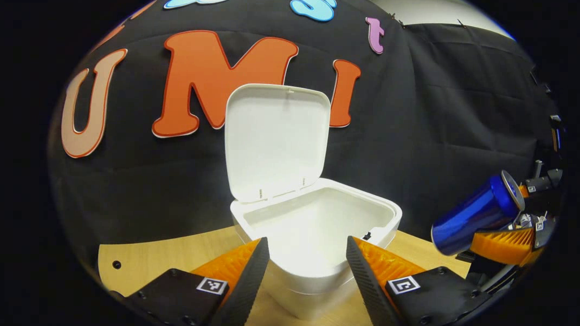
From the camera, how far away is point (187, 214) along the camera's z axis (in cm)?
43.5

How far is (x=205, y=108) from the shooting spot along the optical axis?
35.6 centimetres

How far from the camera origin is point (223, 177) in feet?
1.515

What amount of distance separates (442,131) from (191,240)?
1142 mm

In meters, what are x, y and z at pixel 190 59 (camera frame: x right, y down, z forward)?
(-0.233, -0.264, 0.275)

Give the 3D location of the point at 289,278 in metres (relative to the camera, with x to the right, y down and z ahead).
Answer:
(-0.004, 0.127, 0.133)

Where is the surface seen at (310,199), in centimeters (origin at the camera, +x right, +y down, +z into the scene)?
(4.0, 8.4, 34.1)

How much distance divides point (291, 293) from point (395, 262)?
0.136 m

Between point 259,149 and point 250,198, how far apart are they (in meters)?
0.091

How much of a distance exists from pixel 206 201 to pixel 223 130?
0.779ft

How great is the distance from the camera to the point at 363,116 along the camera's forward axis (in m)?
0.666

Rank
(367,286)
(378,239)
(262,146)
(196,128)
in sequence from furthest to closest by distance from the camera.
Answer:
(196,128) > (262,146) > (378,239) > (367,286)

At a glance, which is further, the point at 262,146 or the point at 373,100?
the point at 373,100

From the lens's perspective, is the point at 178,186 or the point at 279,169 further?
the point at 178,186

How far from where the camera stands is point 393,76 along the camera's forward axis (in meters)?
0.614

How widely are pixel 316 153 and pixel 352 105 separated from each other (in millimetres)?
415

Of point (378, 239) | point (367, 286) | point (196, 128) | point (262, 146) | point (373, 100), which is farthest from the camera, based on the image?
point (373, 100)

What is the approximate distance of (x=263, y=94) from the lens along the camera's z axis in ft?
0.718

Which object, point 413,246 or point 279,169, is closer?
point 279,169

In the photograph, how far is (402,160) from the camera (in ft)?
2.454

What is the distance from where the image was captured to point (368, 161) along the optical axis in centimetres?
71.8

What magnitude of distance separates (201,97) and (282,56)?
0.802ft

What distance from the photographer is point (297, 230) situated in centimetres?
36.2
